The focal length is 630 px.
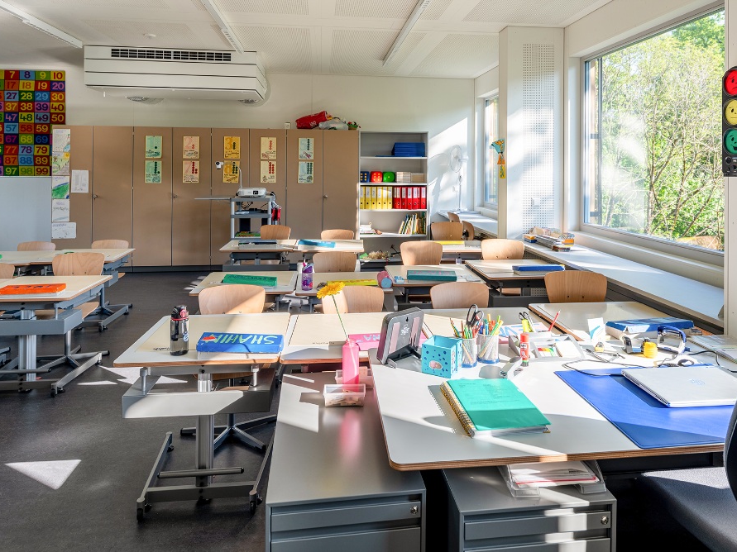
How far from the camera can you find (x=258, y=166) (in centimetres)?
1029

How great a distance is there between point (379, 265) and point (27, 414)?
653cm

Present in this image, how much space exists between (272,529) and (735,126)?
285 centimetres

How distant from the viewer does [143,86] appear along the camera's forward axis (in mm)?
8983

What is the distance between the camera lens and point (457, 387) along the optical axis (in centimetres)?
240

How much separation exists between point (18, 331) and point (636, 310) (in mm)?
4119

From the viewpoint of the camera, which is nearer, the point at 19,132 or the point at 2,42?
the point at 2,42

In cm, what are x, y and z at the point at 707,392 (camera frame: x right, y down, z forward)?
(128, 44, 234)

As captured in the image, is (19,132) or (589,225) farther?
(19,132)

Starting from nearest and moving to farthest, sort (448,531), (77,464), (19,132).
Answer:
1. (448,531)
2. (77,464)
3. (19,132)

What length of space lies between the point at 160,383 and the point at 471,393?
3380 mm

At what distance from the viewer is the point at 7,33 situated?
8.13 meters

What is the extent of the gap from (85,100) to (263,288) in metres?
8.04

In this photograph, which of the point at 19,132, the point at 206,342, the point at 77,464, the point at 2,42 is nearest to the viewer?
the point at 206,342

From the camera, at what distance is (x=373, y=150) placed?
11.1 metres

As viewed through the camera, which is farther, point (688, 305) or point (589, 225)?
point (589, 225)

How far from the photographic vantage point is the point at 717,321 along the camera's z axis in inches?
139

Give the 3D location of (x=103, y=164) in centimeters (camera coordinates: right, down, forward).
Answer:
(-421, -178, 1008)

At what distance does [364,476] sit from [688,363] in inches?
63.7

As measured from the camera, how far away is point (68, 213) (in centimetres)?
1012

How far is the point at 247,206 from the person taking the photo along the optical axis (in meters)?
9.59

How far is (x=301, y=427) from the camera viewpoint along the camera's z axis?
2.38 metres

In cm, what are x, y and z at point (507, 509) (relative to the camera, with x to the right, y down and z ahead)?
(42, 70, 188)
